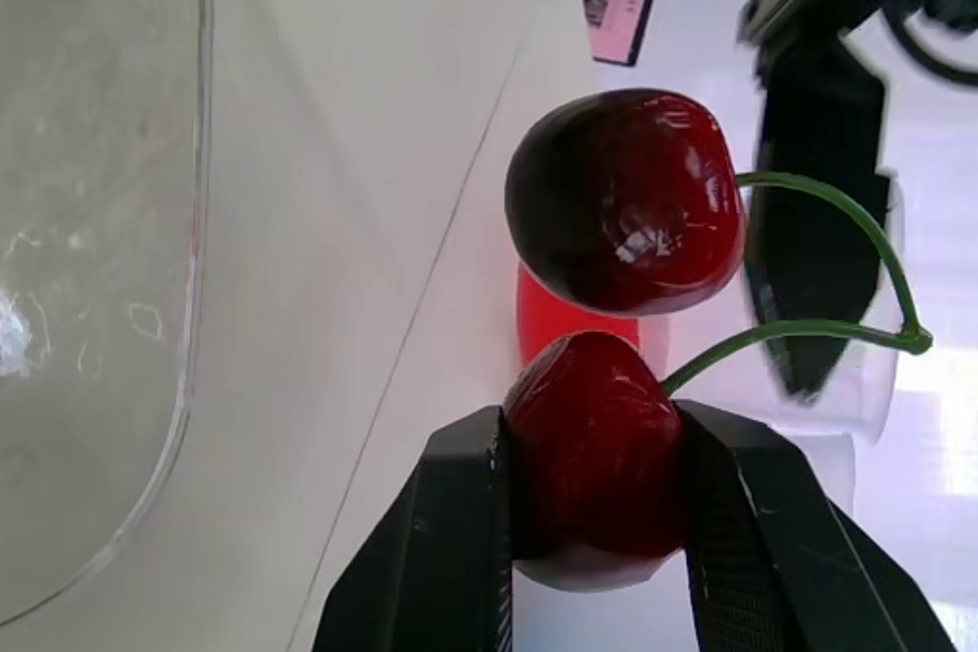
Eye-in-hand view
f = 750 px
2.3 in wide hole, the red cherry at (622, 192) pass or not
Reply YES or NO.
=> YES
What's the depth of the red cherry at (622, 192) in this frame?
=> 3.6 in
